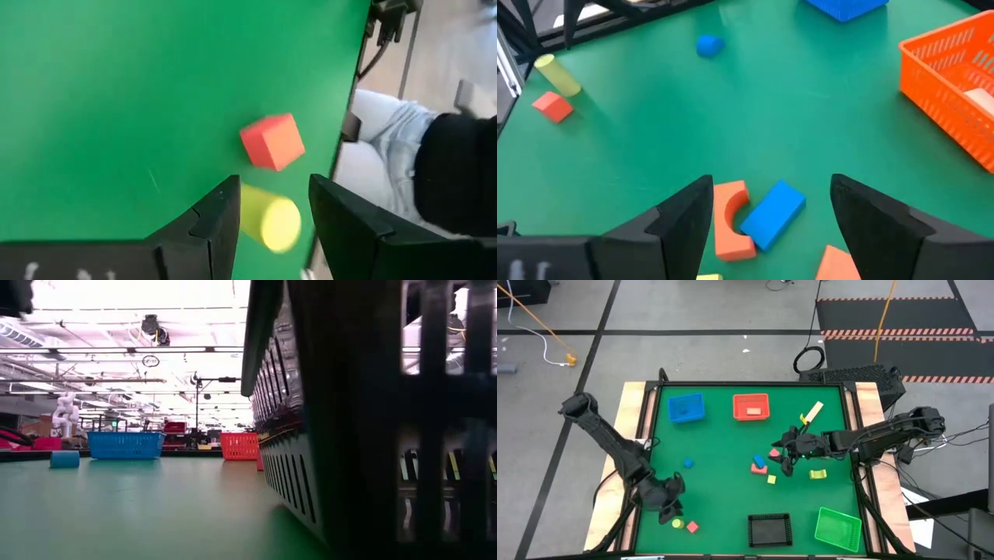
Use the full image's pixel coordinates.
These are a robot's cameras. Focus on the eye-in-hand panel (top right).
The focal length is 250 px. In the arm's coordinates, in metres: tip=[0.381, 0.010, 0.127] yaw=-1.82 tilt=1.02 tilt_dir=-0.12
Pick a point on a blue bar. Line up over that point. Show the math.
Blue bar: pixel (774, 214)
Spot straight below the gripper: (792, 255)
Error right in the image ≈ -0.012 m
Error up in the image ≈ 0.030 m
Image right, in the arm's axes = (cos(yaw), sin(yaw)) = (cos(-1.82), sin(-1.82)) = (-0.247, -0.969)
Image up, in the arm's axes = (-sin(yaw), cos(yaw)) = (0.969, -0.247)
Move = error right × image right + error up × image up = -0.012 × (-0.247, -0.969) + 0.030 × (0.969, -0.247) = (0.032, 0.004) m
New position = tip + move = (0.381, 0.010) + (0.032, 0.004) = (0.413, 0.014) m
Length of the move = √(0.032² + 0.004²) = 0.032 m
Lined up to begin with (within 0.02 m)? 0.032 ≥ 0.02, so no
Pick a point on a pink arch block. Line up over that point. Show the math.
Pink arch block: pixel (730, 219)
Spot straight below the gripper: (792, 255)
Error right in the image ≈ -0.051 m
Error up in the image ≈ 0.028 m
Image right, in the arm's axes = (cos(yaw), sin(yaw)) = (cos(-1.82), sin(-1.82)) = (-0.247, -0.969)
Image up, in the arm's axes = (-sin(yaw), cos(yaw)) = (0.969, -0.247)
Move = error right × image right + error up × image up = -0.051 × (-0.247, -0.969) + 0.028 × (0.969, -0.247) = (0.040, 0.043) m
New position = tip + move = (0.381, 0.010) + (0.040, 0.043) = (0.421, 0.053) m
Length of the move = √(0.040² + 0.043²) = 0.059 m
Lined up to begin with (within 0.02 m)? 0.059 ≥ 0.02, so no
